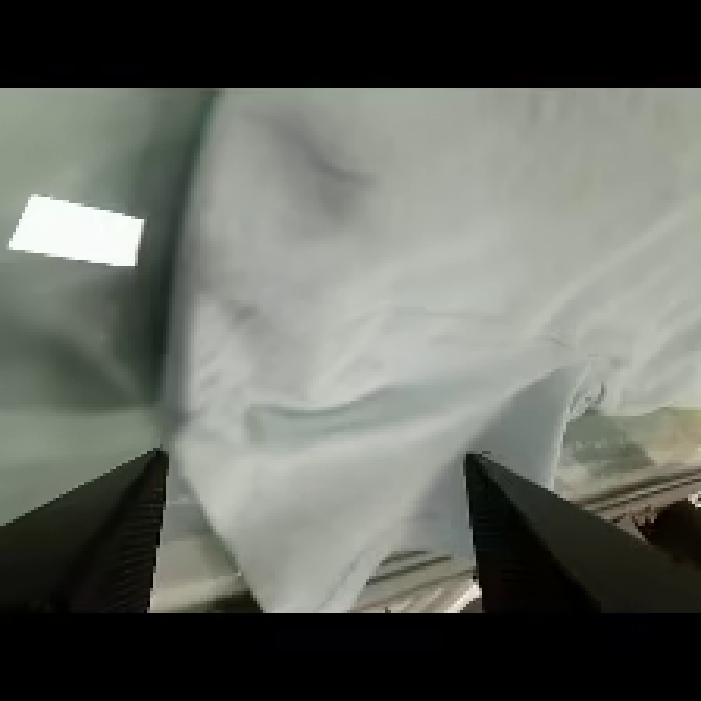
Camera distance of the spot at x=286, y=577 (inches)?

~12 inches

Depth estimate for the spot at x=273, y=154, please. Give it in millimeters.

~145 millimeters

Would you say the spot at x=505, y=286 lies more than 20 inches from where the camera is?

No

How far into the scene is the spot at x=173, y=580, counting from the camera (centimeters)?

~27 centimeters

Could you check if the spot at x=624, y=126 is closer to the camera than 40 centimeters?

Yes

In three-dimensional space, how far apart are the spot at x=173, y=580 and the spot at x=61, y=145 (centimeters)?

~18 centimeters

